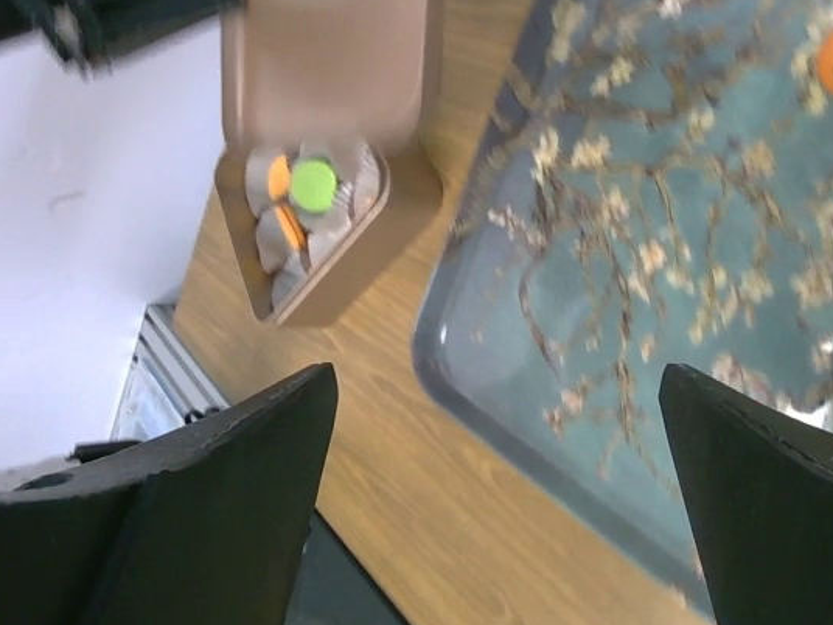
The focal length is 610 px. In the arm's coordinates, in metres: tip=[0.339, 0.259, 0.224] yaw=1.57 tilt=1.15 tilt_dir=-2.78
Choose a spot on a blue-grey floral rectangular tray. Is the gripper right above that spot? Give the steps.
Blue-grey floral rectangular tray: pixel (676, 202)
Going straight down, the gripper lands at: (743, 359)
Offset right in the image ≈ -0.029 m
Offset up in the image ≈ 0.085 m
Image right, in the arm's axes = (cos(yaw), sin(yaw)) = (cos(1.57), sin(1.57)) = (0.001, 1.000)
Image up, in the arm's axes = (-sin(yaw), cos(yaw)) = (-1.000, 0.001)
Move = offset right · image right + offset up · image up = -0.029 · (0.001, 1.000) + 0.085 · (-1.000, 0.001) = (-0.085, -0.029) m
New position = tip + move = (0.339, 0.259) + (-0.085, -0.029) = (0.254, 0.230) m
Distance to move = √((-0.085)² + (-0.029)²) = 0.090 m
Lined up (within 0.02 m)? 0.090 ≥ 0.02, so no
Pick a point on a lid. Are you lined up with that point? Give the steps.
Lid: pixel (331, 48)
Going straight down, the gripper lands at: (743, 359)
Offset right in the image ≈ -0.150 m
Offset up in the image ≈ 0.157 m
Image right, in the arm's axes = (cos(yaw), sin(yaw)) = (cos(1.57), sin(1.57)) = (0.001, 1.000)
Image up, in the arm's axes = (-sin(yaw), cos(yaw)) = (-1.000, 0.001)
Move = offset right · image right + offset up · image up = -0.150 · (0.001, 1.000) + 0.157 · (-1.000, 0.001) = (-0.157, -0.150) m
New position = tip + move = (0.339, 0.259) + (-0.157, -0.150) = (0.182, 0.109) m
Distance to move = √((-0.157)² + (-0.150)²) = 0.217 m
Lined up (within 0.02 m)? 0.217 ≥ 0.02, so no
